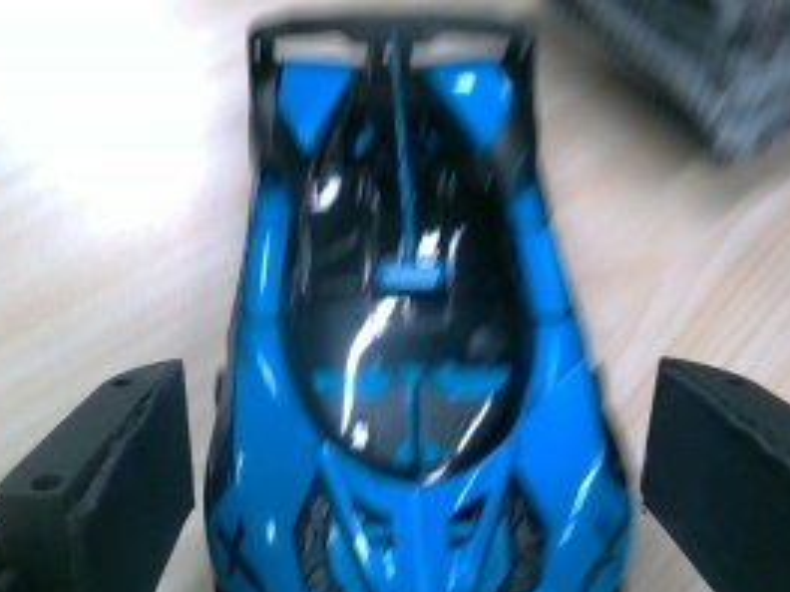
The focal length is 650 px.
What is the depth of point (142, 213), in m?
0.164
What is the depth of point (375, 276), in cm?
11.3
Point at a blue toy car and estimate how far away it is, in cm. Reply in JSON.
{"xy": [417, 503], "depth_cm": 9.9}
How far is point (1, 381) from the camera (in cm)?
13.7
